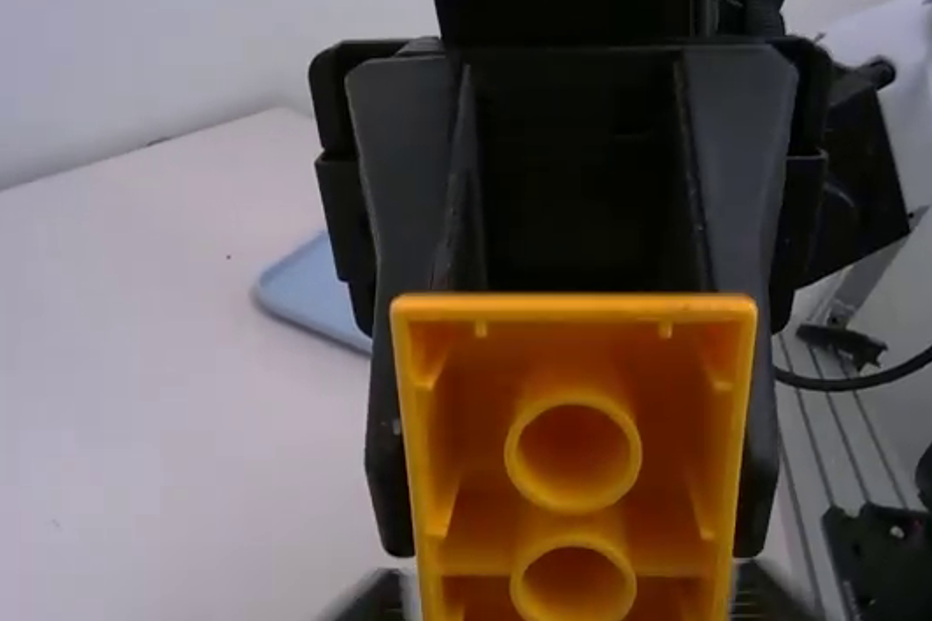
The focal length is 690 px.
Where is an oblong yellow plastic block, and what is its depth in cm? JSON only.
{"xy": [574, 423], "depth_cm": 7.7}
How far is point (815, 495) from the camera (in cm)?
57.2
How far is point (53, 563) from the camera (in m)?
0.309
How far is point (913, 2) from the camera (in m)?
0.229
